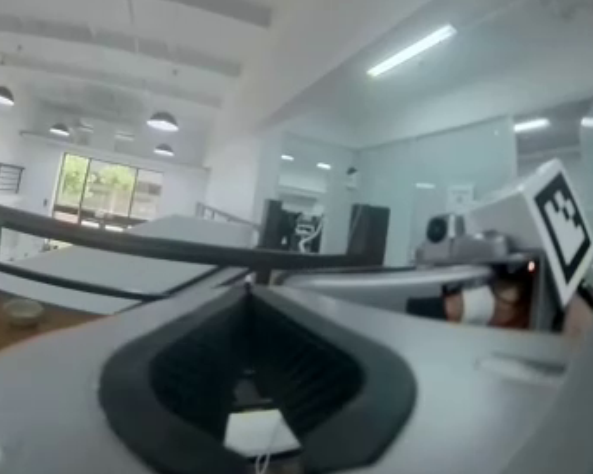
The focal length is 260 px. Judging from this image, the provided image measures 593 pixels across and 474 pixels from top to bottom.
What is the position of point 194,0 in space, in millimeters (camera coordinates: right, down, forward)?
(-1209, -2972, 2254)

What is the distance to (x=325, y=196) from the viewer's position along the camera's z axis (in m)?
4.345

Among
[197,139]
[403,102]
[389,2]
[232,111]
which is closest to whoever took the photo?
[389,2]

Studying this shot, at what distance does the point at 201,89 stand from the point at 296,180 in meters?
3.094

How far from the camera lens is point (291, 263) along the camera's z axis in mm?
1217

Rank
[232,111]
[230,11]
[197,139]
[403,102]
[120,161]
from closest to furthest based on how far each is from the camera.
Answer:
1. [230,11]
2. [403,102]
3. [232,111]
4. [120,161]
5. [197,139]

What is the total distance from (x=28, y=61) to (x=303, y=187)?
6510 mm

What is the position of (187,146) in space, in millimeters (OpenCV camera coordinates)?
(-3000, -2444, 6502)

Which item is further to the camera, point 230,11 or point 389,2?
point 230,11

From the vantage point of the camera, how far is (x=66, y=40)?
2517 millimetres

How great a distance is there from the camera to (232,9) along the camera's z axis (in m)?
2.501

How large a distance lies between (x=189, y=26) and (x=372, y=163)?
360.3 centimetres

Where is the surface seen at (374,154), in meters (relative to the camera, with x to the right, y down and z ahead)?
(1.244, -1.222, 3.962)

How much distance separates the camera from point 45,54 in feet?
9.400

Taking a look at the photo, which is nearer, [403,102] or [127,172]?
[403,102]

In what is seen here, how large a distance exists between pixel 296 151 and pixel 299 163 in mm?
203

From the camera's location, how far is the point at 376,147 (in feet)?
12.865

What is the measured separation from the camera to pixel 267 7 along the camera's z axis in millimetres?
2584

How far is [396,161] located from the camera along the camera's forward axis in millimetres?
3601

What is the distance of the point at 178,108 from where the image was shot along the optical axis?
5.455 m

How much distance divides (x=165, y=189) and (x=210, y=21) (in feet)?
15.376

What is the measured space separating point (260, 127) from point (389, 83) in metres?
2.063

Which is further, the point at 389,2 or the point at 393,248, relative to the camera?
the point at 393,248
